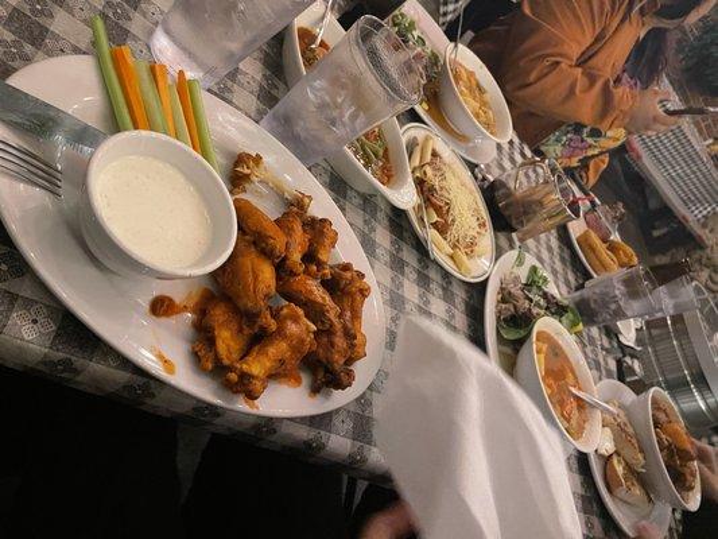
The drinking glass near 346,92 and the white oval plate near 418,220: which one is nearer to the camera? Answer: The drinking glass
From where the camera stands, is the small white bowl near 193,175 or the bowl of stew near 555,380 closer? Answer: The small white bowl
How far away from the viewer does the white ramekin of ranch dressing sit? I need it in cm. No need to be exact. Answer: About 43 centimeters
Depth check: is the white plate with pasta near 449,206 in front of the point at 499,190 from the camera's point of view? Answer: Yep
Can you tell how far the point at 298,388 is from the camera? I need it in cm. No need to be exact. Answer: About 49 centimeters
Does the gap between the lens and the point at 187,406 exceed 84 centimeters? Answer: Nope
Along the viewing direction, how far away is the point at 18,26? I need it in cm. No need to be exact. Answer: About 46 centimeters
